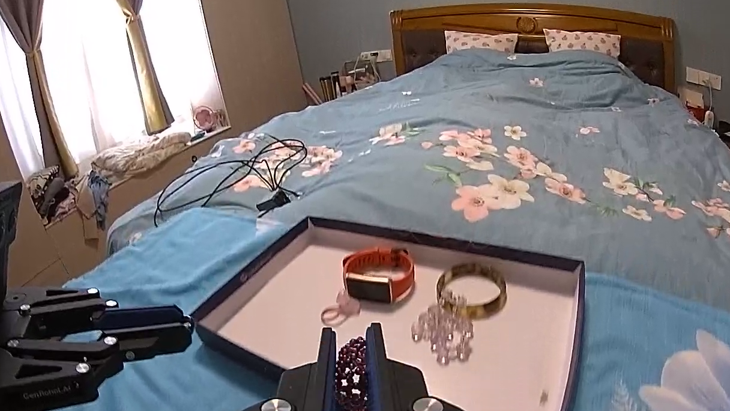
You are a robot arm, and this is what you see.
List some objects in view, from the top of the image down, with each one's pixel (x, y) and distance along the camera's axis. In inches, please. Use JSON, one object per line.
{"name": "patterned pillow", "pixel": [455, 40], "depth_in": 72.9}
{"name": "patterned pillow", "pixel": [607, 44], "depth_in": 52.1}
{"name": "black cable", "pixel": [272, 176], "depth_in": 37.2}
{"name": "orange smartwatch", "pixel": [359, 284], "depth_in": 12.6}
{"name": "brown bangle", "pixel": [445, 300], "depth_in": 11.6}
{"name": "pink hair tie", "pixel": [346, 306], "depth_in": 12.7}

